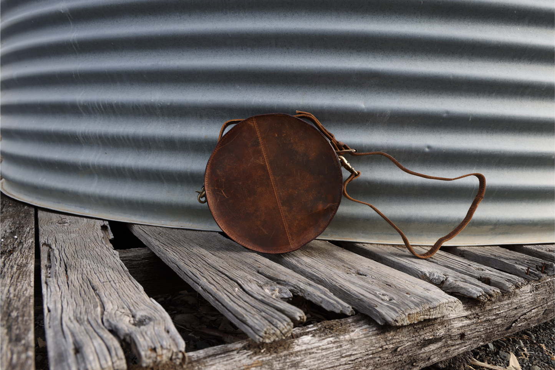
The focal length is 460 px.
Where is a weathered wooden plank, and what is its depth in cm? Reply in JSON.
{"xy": [237, 279], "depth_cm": 64.4}
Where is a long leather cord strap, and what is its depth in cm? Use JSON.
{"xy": [355, 175], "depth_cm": 80.4}
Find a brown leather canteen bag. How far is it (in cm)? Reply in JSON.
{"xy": [288, 182], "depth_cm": 78.7}
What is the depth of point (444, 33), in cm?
82.1
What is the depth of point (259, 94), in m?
0.848
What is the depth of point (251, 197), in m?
0.790
